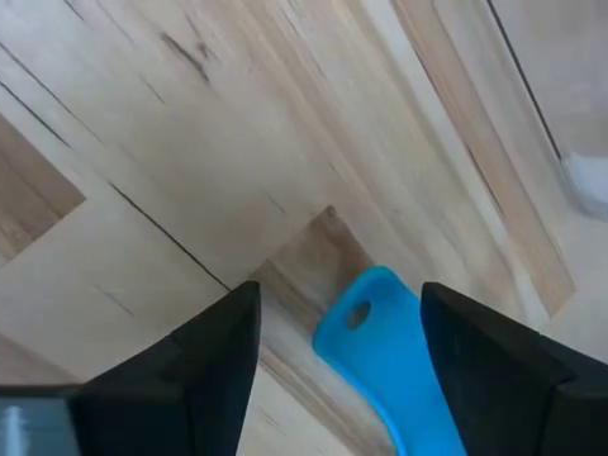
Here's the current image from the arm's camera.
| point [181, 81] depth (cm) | 9.2 |
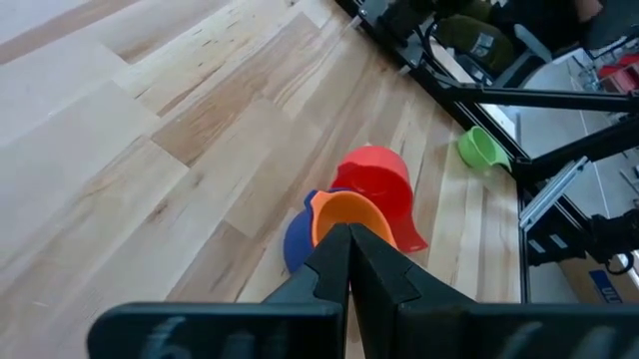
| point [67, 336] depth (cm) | 18.1 |
